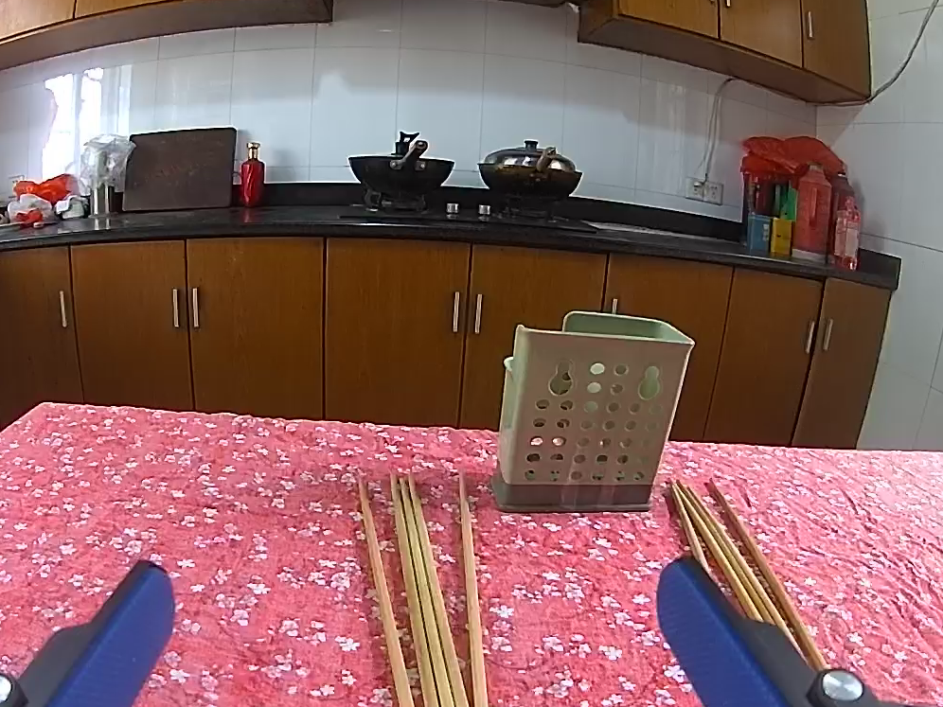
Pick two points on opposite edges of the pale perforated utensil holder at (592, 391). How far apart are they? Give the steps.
Real span ≈ 15.0 cm
Edge pixels: (583, 510), (603, 313)
Span in the image = √((603 − 583)² + (510 − 313)²) = 198 px
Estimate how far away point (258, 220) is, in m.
1.416
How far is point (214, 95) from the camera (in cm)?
172.8
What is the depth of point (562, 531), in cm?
39.8
